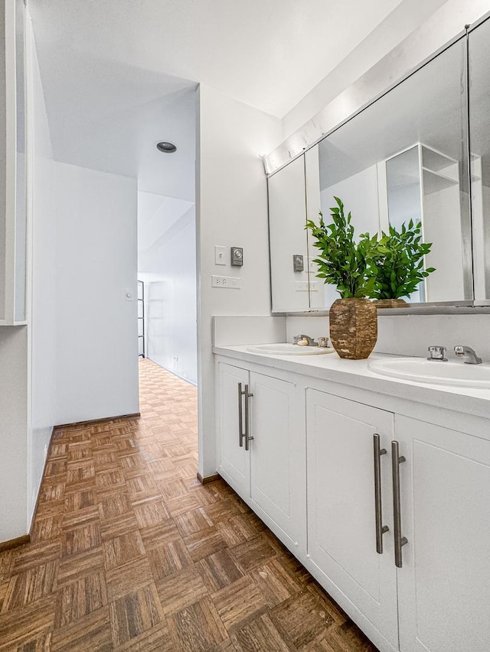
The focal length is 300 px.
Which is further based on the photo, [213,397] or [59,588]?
[213,397]

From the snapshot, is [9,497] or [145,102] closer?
[9,497]

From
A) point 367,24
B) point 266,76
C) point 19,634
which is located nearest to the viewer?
point 19,634

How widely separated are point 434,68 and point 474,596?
5.56 ft

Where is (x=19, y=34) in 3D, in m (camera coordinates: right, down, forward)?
(-0.92, -1.20, 1.25)

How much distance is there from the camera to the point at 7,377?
1304 millimetres

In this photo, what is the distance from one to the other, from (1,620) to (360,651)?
1101mm

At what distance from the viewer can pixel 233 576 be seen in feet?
3.67

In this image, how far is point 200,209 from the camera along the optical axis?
183cm

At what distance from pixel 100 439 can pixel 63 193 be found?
2223 mm

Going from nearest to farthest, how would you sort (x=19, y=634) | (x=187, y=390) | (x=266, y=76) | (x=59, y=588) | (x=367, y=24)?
1. (x=19, y=634)
2. (x=59, y=588)
3. (x=367, y=24)
4. (x=266, y=76)
5. (x=187, y=390)

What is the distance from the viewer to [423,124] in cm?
127

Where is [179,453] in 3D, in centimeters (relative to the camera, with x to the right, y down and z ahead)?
(-47, 92, 220)

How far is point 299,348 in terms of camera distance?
5.62 ft

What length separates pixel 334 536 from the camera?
0.96 m

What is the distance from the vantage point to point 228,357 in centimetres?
167

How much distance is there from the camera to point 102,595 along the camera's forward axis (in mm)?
1049

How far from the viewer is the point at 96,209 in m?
2.93

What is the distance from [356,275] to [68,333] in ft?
8.53

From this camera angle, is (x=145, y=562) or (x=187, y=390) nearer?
(x=145, y=562)

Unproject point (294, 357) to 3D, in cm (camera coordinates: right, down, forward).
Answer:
(21, 13, 130)

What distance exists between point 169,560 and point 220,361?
3.06 ft

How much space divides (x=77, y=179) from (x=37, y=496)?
263 cm
